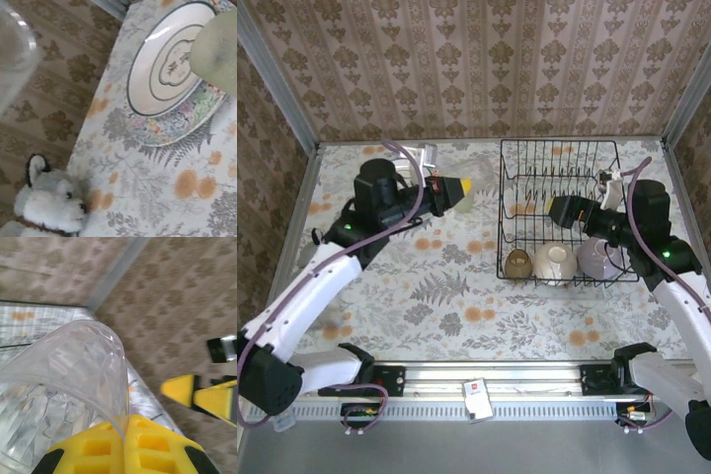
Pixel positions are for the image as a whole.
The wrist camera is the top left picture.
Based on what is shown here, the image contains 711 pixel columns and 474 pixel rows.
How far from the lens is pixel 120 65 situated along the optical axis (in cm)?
82.9

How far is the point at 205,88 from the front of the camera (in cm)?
55.1

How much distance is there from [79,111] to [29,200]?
0.314m

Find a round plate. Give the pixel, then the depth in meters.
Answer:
(165, 72), 0.640 meters

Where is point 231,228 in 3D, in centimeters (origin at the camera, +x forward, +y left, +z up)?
(43.6, -12.6, -12.4)

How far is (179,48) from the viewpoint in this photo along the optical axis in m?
0.637

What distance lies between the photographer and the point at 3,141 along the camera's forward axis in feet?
2.787

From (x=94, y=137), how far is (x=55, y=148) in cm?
14.7

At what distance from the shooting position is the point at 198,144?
54.0 cm

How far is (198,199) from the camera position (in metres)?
0.497

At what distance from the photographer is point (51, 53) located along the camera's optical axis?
905 millimetres

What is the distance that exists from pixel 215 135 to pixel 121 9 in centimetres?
54.8

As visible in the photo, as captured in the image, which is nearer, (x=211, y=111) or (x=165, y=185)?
(x=211, y=111)

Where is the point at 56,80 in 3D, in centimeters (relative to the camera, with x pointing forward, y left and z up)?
(90.9, 12.7, 8.1)

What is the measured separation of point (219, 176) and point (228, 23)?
190 mm

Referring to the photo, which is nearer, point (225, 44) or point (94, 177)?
point (225, 44)

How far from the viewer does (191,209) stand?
1.640 feet

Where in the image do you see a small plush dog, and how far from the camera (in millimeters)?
(42, 231), 657 millimeters

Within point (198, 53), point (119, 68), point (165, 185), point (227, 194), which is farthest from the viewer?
point (119, 68)
